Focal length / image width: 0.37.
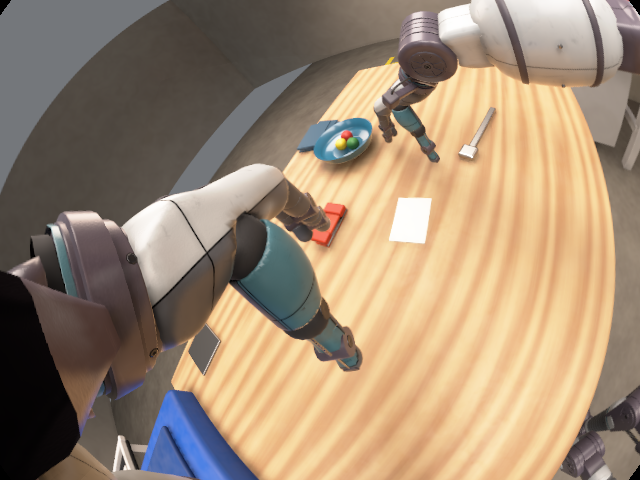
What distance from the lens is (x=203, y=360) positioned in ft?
1.708

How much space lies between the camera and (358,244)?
18.25 inches

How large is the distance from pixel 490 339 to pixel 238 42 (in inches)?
269.55

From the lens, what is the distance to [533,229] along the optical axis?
28.3 cm

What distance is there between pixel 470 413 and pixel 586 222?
1.225ft

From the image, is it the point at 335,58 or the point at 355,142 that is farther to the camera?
the point at 335,58

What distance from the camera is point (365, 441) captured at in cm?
26.9

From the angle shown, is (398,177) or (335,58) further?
(335,58)

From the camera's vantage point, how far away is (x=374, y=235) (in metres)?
0.454

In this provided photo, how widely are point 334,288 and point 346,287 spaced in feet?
0.083

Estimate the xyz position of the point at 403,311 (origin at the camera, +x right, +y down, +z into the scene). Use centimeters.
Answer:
(13.5, 11.6, 35.3)

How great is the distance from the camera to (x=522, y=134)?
0.357 metres

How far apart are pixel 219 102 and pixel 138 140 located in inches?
93.25

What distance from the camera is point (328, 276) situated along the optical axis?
46.4 cm

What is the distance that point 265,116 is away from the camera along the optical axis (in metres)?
3.569

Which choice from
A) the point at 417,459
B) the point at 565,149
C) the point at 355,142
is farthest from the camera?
the point at 355,142

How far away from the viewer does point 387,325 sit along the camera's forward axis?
35.6 centimetres

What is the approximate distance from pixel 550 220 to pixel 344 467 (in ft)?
1.772

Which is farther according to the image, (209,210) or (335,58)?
(335,58)

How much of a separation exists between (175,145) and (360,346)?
6113 mm

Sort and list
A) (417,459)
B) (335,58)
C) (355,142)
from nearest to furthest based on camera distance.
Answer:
(417,459) < (355,142) < (335,58)

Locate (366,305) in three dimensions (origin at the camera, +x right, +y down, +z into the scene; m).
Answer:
(0.081, 0.114, 0.393)

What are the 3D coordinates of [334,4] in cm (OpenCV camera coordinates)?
(25.7, -417.2, 267.8)
